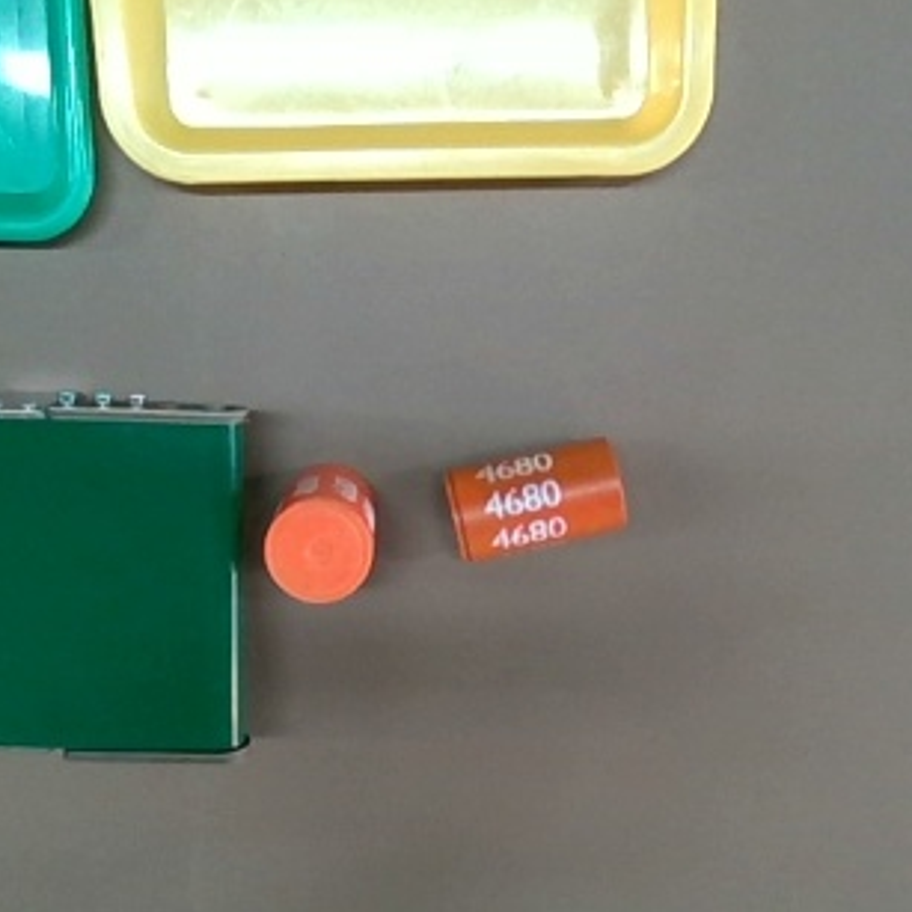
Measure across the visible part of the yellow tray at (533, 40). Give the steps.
Real span ≈ 26.4 cm
Opposite edges: (93, 4), (714, 4)
Span in the image = 714 - 93 = 621 px
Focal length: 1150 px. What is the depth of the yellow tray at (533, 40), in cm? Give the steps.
Depth = focal length · real span / span in the image = 1150 · 26.4 / 621 = 48.9 cm
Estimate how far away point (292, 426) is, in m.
0.56
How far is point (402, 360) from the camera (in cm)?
55.2
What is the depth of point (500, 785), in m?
0.61
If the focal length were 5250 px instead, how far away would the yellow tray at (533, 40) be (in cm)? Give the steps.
Depth = focal length · real span / span in the image = 5250 · 26.4 / 621 = 223.2 cm
